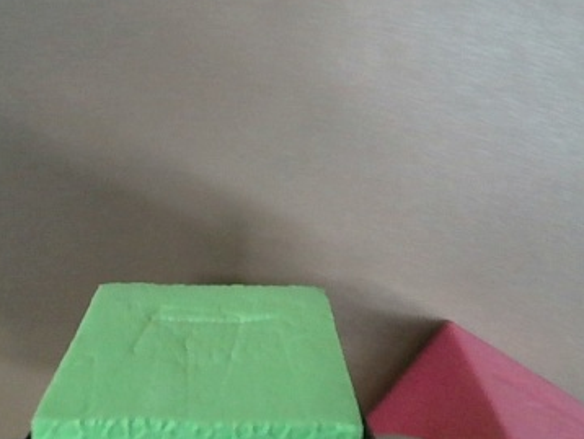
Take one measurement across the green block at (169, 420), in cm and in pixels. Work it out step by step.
True span ≈ 6.1 cm
Edges: (33, 420), (359, 420)
Apparent span = 359 - 33 = 326 px
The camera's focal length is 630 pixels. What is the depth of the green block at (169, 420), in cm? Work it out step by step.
Depth = focal length · true span / apparent span = 630 · 6.1 / 326 = 11.8 cm
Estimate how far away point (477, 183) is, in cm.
19.9
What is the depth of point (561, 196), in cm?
19.8
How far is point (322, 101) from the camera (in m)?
0.19
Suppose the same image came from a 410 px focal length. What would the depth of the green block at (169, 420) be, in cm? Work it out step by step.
Depth = focal length · true span / apparent span = 410 · 6.1 / 326 = 7.7 cm
